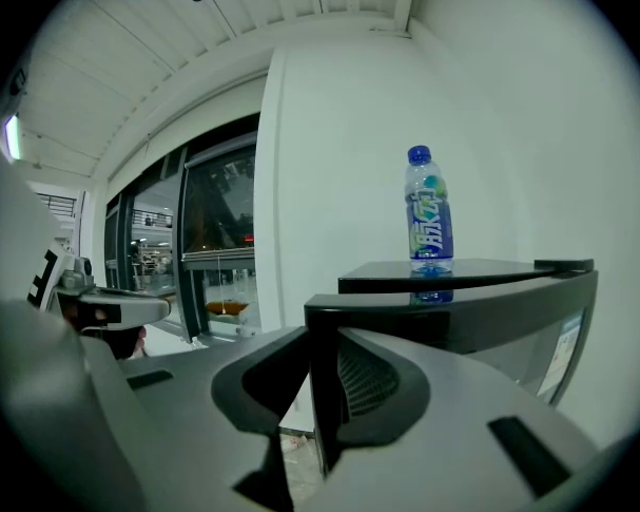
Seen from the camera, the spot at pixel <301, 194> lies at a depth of 59 cm.
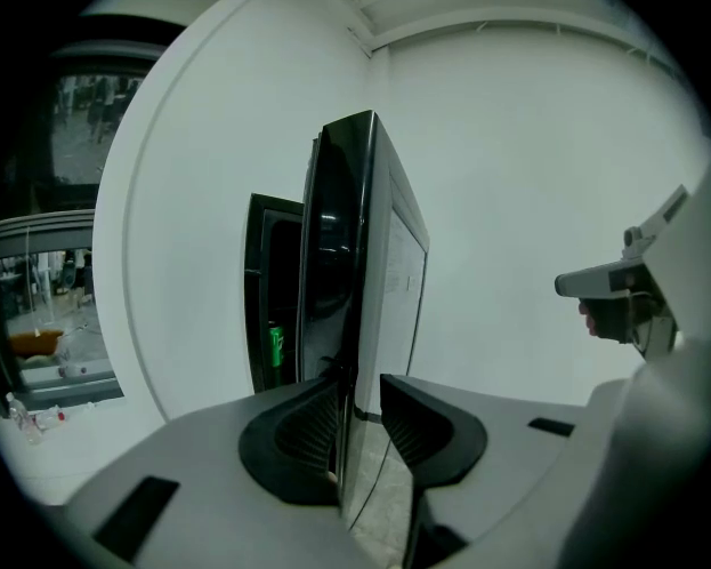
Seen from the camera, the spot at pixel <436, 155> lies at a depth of 69 cm.
